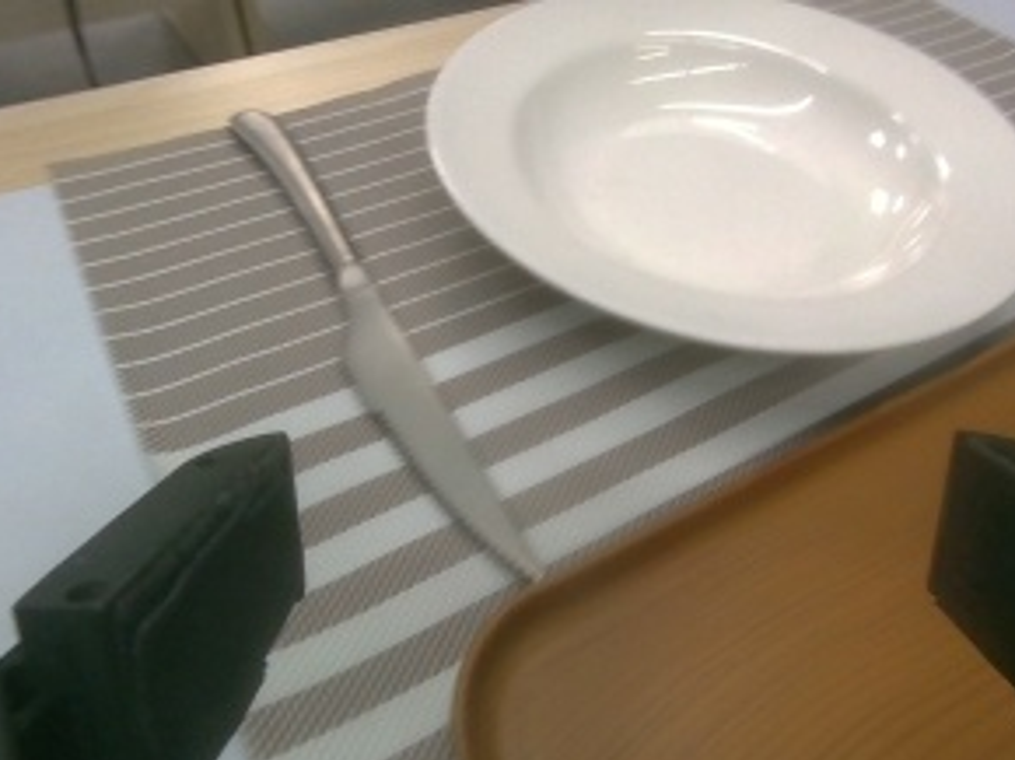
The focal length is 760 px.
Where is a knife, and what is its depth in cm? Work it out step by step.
Pixel: (400, 372)
Endpoints: (348, 369), (402, 337)
Span in pixels = √((402 − 348)² + (369 − 337)²) = 63 px
Actual span ≈ 1.9 cm
Depth = focal length × actual span ÷ span in pixels = 760 × 1.9 ÷ 63 = 22.9 cm
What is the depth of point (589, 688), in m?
0.172
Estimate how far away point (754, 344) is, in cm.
20.1
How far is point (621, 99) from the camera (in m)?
0.305
